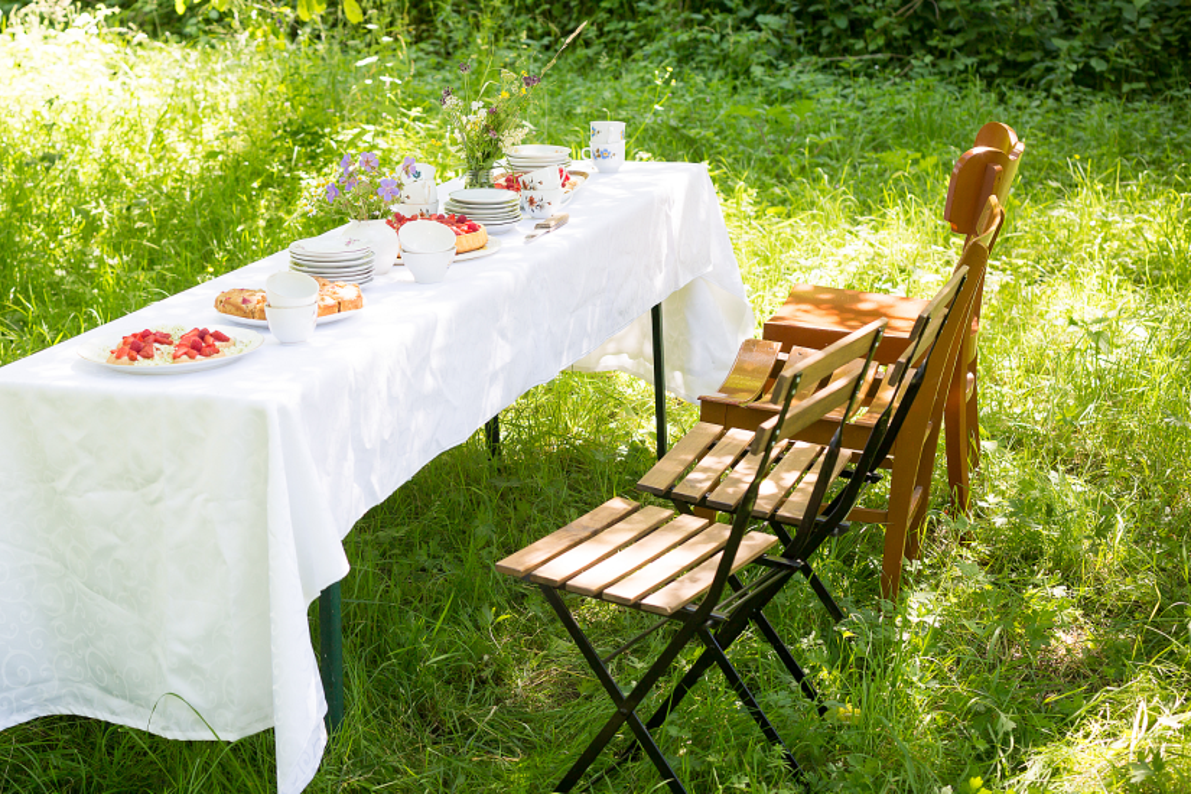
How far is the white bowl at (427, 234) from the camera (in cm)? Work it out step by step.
Edge pixels: (398, 237), (455, 236)
Real size ≈ 13.1 cm
Size in the image = √((455 - 398)² + (237 - 236)²) = 57 px
Focal length ≈ 1240 px
Distance from the camera = focal length × real size / size in the image = 1240 × 13.1 / 57 = 285.0 cm
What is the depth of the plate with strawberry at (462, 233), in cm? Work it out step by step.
Edge pixels: (394, 212), (492, 253)
Real size ≈ 26.2 cm
Size in the image = √((492 - 394)² + (253 - 212)²) = 106 px
Distance from the camera = focal length × real size / size in the image = 1240 × 26.2 / 106 = 306.5 cm
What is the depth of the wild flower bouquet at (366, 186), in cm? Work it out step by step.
Edge pixels: (324, 188), (400, 188)
Real size ≈ 18.7 cm
Size in the image = 400 - 324 = 76 px
Distance from the camera = focal length × real size / size in the image = 1240 × 18.7 / 76 = 305.1 cm
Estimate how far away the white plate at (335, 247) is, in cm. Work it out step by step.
Edge pixels: (289, 247), (372, 250)
Real size ≈ 18.9 cm
Size in the image = √((372 - 289)² + (250 - 247)²) = 83 px
Distance from the camera = focal length × real size / size in the image = 1240 × 18.9 / 83 = 282.4 cm
